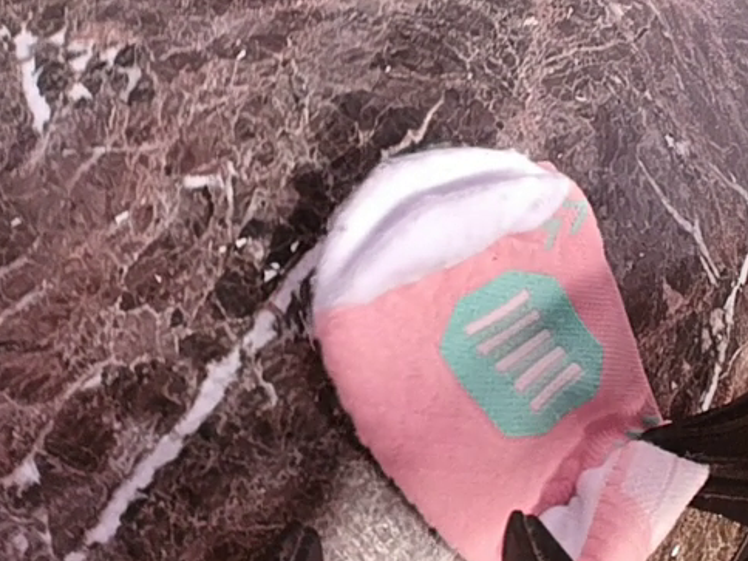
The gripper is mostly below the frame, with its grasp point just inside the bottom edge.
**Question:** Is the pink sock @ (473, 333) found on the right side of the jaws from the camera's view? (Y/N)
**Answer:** Y.

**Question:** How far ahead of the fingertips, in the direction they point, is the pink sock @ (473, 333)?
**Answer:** 6 centimeters.

